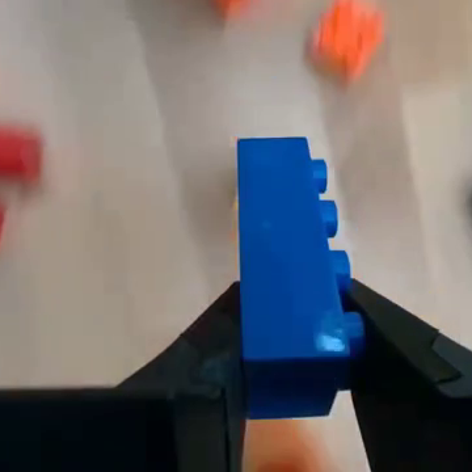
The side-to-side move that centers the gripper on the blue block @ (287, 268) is 3 mm left.
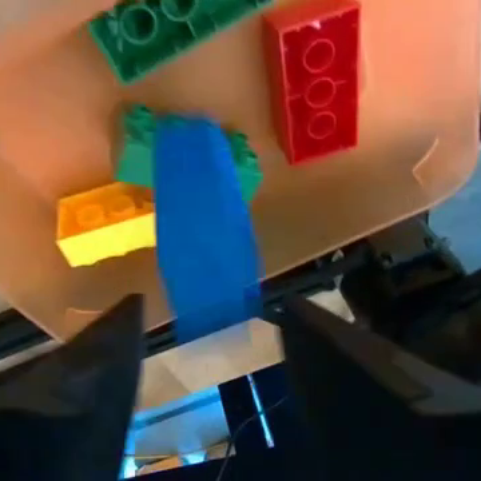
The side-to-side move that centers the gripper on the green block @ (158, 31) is 17 mm left.
